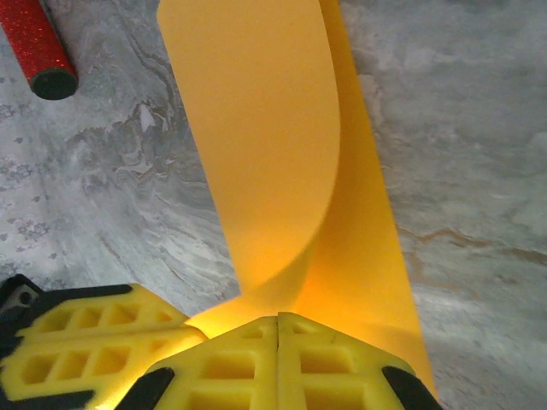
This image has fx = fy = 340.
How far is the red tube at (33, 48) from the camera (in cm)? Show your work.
True size ~ 3.8 cm
Endpoints: (16, 56), (57, 37)
Size in the image = sqrt((57 - 16)**2 + (56 - 37)**2) = 45 px
Distance = focal length * true size / size in the image = 340 * 3.8 / 45 = 28.7 cm
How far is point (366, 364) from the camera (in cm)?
6.5
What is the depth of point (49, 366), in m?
0.11
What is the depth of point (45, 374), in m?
0.11
